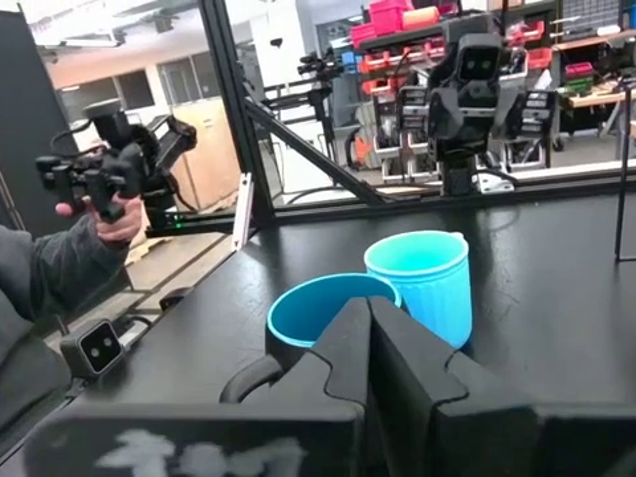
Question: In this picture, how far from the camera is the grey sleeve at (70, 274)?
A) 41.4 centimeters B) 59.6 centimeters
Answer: B

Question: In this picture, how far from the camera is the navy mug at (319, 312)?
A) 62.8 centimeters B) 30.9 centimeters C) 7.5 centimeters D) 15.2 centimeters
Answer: B

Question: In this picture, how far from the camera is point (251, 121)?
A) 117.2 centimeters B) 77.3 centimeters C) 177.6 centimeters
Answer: B

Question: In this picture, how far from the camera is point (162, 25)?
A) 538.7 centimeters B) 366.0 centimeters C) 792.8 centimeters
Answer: B

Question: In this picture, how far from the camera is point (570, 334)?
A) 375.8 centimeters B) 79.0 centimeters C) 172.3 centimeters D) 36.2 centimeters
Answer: D

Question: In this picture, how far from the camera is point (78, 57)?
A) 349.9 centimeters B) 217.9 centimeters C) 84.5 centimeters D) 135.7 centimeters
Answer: A

